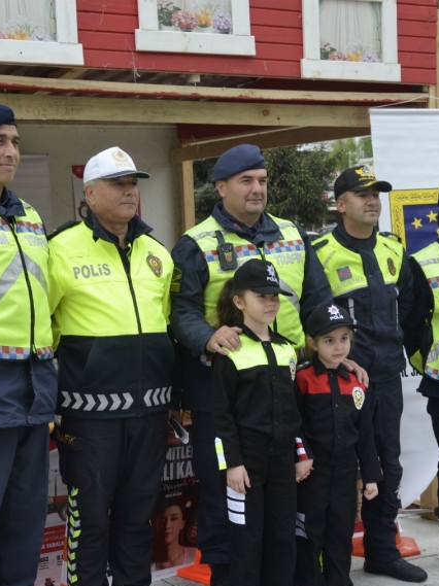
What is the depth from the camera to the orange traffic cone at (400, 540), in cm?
484.4
